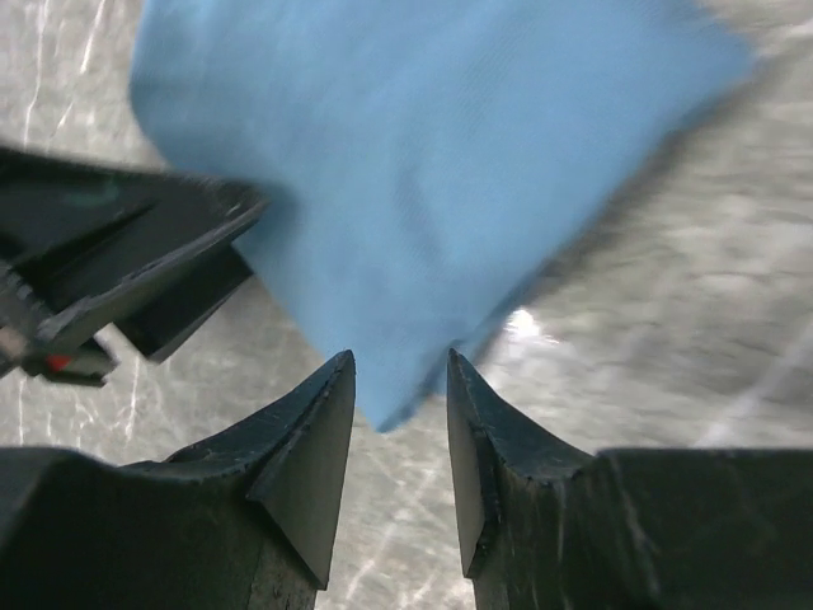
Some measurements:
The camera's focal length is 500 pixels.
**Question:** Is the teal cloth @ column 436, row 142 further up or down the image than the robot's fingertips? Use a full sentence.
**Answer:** The teal cloth @ column 436, row 142 is further up in the image.

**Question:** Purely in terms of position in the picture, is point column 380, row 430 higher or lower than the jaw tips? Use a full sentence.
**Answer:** In the picture, point column 380, row 430 appears lower than the jaw tips.

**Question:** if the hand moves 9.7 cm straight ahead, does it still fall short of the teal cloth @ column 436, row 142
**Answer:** no

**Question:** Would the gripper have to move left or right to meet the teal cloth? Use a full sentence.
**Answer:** Relative to the end effector, the teal cloth falls on the right.

